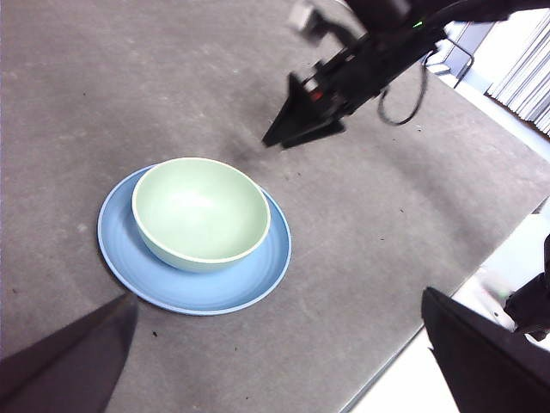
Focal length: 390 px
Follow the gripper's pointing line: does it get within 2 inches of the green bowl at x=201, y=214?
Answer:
no
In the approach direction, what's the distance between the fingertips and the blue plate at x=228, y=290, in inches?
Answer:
9.4
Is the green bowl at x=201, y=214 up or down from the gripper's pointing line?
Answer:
down
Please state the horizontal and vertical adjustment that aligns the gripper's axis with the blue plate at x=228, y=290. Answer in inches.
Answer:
2.2 to the left; 5.9 down
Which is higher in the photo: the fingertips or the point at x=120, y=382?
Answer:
the fingertips
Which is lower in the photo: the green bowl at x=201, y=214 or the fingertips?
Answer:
the fingertips
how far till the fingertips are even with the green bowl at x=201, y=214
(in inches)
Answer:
12.2
